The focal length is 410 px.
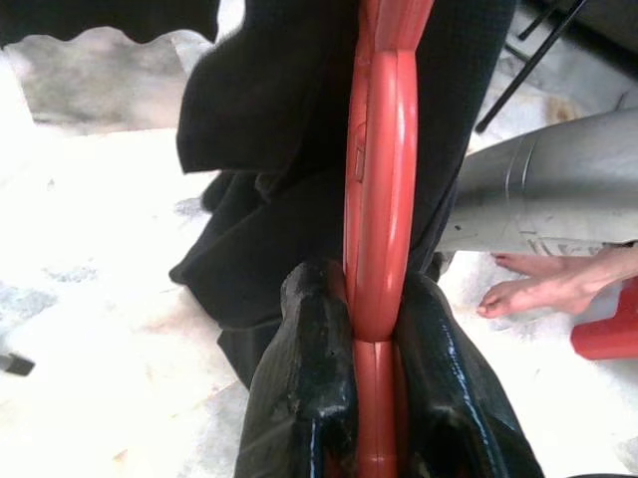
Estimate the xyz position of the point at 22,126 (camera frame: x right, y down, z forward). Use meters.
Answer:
(-0.601, -0.229, 0.798)

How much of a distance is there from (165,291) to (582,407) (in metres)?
1.01

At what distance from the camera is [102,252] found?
751 millimetres

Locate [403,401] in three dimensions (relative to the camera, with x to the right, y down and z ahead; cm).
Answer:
(1.3, 2.6, 6.5)

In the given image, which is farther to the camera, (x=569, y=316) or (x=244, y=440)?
(x=569, y=316)

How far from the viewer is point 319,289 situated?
7.7cm

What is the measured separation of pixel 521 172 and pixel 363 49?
0.26 metres

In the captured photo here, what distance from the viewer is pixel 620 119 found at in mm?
259

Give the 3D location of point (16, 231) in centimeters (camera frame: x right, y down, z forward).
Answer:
(-56.1, -1.8, 73.1)

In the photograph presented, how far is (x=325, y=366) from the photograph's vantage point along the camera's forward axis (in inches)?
2.39

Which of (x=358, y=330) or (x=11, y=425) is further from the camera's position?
(x=11, y=425)

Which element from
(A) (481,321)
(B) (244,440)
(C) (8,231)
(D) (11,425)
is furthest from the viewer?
(A) (481,321)

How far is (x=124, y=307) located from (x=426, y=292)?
0.76 meters

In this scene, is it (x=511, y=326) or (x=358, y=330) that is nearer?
(x=358, y=330)

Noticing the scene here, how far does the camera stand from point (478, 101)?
0.314ft

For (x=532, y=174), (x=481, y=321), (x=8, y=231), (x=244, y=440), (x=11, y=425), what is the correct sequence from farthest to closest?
(x=481, y=321) > (x=8, y=231) > (x=11, y=425) > (x=532, y=174) > (x=244, y=440)

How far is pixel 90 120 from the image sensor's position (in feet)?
2.73

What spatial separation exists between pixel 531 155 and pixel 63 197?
80.7 cm

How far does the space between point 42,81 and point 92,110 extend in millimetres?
119

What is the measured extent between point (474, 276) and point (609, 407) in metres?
0.47

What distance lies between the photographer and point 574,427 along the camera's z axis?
37.95 inches

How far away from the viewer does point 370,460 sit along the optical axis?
6.8 centimetres

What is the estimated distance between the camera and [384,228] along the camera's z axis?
2.69 inches
